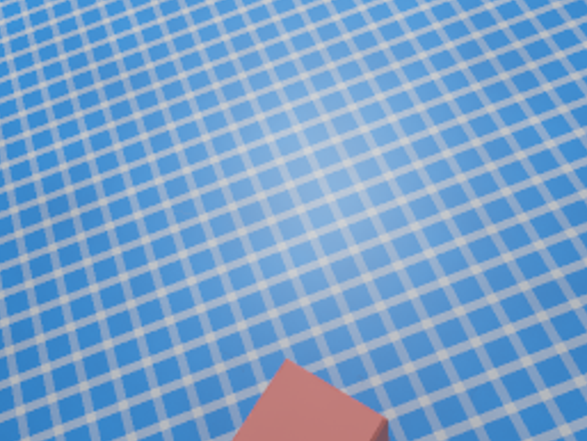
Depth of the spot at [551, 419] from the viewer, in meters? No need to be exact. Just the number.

0.32

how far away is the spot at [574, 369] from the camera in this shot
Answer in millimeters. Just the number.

325

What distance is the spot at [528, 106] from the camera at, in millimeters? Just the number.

390

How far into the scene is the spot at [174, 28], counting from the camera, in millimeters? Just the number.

446

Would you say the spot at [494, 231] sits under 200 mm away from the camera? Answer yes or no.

no

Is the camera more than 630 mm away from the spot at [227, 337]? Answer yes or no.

no

